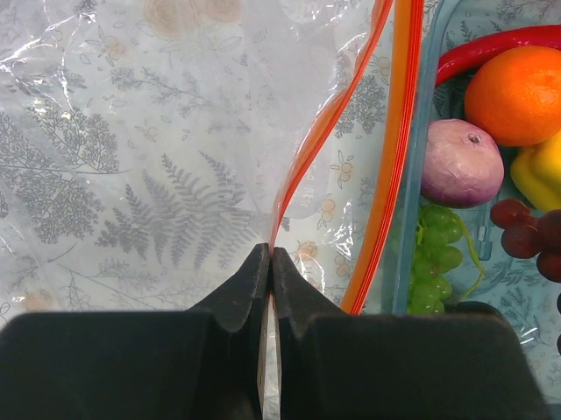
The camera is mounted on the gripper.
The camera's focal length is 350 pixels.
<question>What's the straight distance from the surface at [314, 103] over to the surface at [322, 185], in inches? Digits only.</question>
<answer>2.7</answer>
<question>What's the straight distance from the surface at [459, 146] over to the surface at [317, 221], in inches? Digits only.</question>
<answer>4.9</answer>
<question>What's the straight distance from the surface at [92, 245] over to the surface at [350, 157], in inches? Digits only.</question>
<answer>8.8</answer>
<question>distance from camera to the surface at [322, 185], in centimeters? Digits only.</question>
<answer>29.8</answer>
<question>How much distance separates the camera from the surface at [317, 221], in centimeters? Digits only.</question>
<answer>30.1</answer>
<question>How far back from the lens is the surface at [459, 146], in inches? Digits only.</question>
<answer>9.9</answer>
